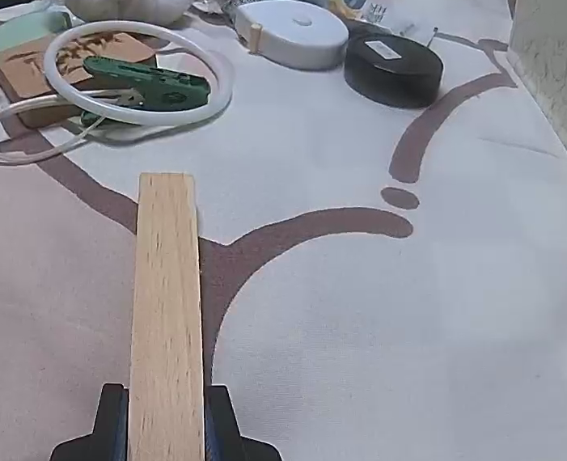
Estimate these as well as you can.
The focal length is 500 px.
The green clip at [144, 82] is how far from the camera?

Approx. 7.2 in

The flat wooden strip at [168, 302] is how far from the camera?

Approx. 4.7 in

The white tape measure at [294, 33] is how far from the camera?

Approx. 9.4 in

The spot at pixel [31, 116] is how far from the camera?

Approx. 7.1 in

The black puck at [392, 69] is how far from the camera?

Approx. 8.7 in

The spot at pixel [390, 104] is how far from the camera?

Approx. 8.8 in

